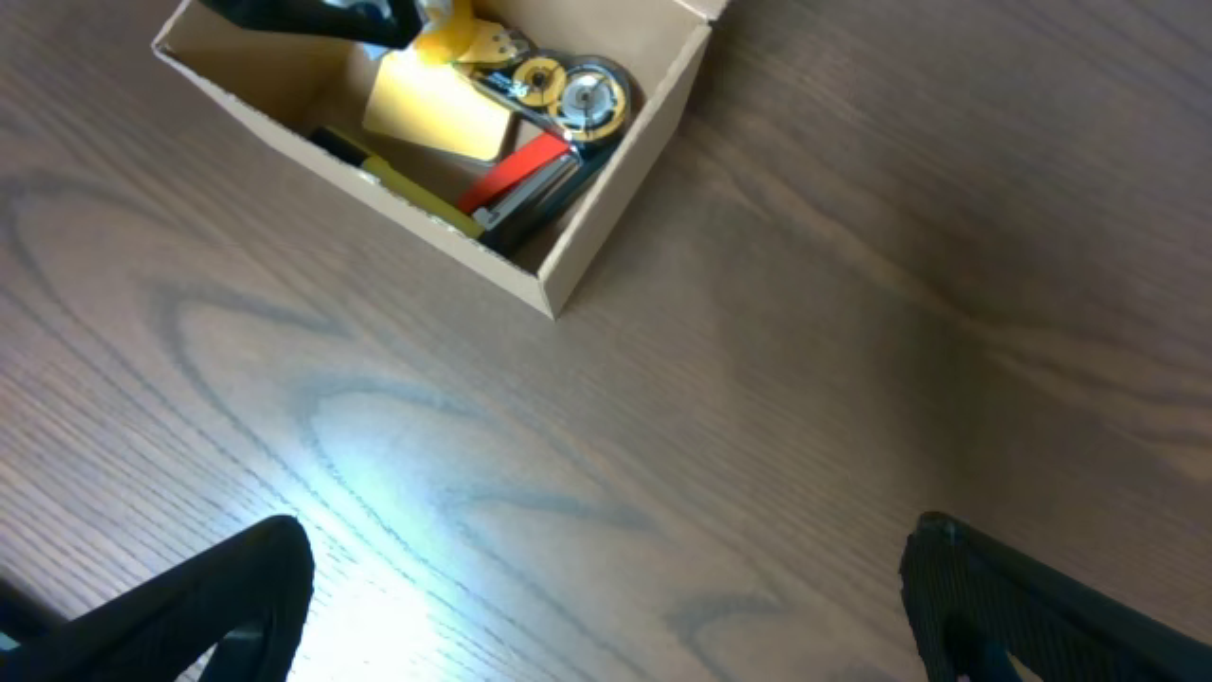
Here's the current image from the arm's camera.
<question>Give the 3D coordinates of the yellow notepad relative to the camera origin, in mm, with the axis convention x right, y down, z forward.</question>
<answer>-95, -127, 337</answer>
